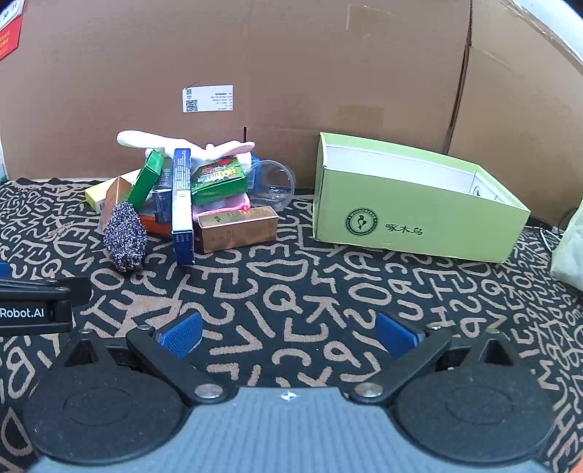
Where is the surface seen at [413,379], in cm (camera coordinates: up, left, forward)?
(-3.5, -3.4, 6.0)

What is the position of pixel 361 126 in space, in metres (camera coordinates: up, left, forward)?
(0.188, -0.116, 0.382)

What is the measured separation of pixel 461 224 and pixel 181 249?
298 mm

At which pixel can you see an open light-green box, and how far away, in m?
(411, 215), 0.270 m

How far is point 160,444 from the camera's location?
0.118ft

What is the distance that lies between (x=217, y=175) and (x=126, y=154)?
0.252 m

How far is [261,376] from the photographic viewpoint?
0.168 meters

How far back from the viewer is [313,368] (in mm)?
177

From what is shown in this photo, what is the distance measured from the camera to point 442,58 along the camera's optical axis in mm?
300

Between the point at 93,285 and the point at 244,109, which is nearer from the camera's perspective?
the point at 93,285

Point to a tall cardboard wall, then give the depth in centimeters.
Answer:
(328, 65), 32.7 centimeters

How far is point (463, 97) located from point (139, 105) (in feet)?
1.760

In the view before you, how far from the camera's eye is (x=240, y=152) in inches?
12.51

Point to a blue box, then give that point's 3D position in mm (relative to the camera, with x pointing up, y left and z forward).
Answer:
[182, 203], at (38, 91, 223)

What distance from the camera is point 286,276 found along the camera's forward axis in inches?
9.99

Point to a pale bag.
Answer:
(570, 250)

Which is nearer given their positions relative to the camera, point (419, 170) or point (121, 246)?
point (121, 246)

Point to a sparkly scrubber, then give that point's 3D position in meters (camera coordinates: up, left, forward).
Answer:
(124,237), at (0.010, 0.152, 0.224)

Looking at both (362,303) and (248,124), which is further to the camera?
(248,124)

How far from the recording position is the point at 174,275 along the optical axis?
0.778ft

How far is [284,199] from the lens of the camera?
1.262 ft

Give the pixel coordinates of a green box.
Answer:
(147,178)

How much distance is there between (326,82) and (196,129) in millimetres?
211
